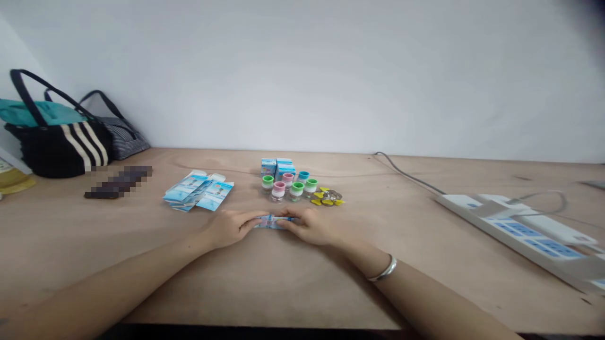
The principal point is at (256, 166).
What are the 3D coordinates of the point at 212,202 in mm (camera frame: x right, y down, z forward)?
(-100, 109, 344)

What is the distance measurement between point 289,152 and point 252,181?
30.8cm

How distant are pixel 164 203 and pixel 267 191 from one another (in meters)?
0.261

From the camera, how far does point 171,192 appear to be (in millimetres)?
334

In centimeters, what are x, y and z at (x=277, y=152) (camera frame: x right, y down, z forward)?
(9.2, -8.5, 67.1)

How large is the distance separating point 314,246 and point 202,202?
0.816 ft

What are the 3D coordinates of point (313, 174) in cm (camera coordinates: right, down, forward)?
(19.5, 3.4, 51.4)

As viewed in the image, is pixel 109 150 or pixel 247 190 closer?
pixel 247 190

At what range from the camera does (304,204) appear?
36.6 centimetres

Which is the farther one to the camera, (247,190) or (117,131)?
(117,131)

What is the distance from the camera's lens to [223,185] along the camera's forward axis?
40.4 cm

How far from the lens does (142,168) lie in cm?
46.7

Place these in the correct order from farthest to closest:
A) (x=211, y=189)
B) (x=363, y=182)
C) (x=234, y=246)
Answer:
1. (x=363, y=182)
2. (x=211, y=189)
3. (x=234, y=246)

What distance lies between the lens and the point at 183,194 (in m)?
0.325

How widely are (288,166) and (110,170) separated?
0.488m

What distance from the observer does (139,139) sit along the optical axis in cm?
57.7

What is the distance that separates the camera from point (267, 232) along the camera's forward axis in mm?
301

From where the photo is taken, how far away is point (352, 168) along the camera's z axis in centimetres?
55.9

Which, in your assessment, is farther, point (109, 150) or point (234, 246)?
point (109, 150)

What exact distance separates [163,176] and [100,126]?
275 millimetres

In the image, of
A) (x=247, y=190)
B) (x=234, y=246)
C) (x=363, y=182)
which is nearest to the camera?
(x=234, y=246)

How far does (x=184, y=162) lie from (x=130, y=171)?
158 millimetres

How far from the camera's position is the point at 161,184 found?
475mm
